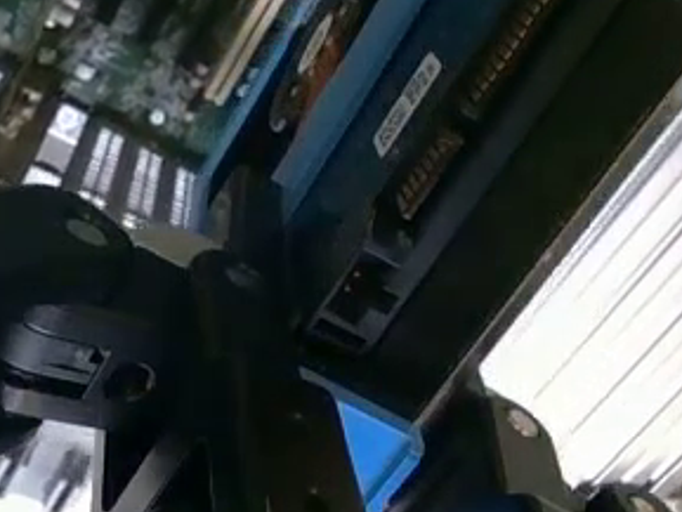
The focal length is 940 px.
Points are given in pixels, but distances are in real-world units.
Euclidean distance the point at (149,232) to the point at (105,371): 2.4 cm
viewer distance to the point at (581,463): 61.7 cm
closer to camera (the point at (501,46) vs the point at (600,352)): the point at (501,46)
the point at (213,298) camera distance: 10.6 cm
